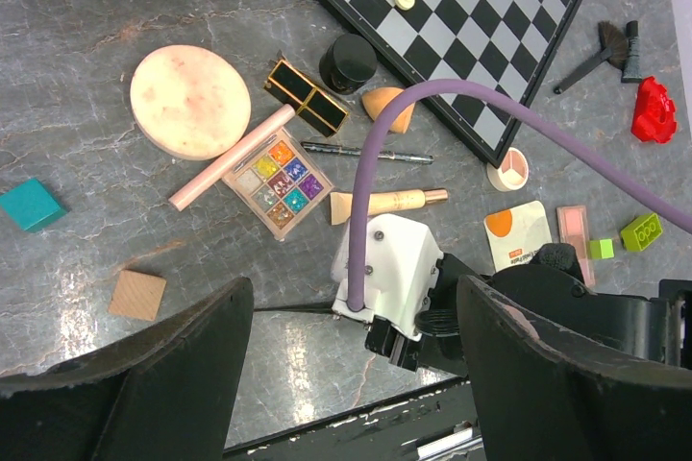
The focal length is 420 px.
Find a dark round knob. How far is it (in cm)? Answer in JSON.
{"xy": [347, 66], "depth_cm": 36.4}
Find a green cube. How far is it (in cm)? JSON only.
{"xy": [30, 206], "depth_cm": 26.2}
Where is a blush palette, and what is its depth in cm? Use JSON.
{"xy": [282, 186], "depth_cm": 35.6}
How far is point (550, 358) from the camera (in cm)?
7.6
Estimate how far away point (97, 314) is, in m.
0.293
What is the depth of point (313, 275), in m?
0.370
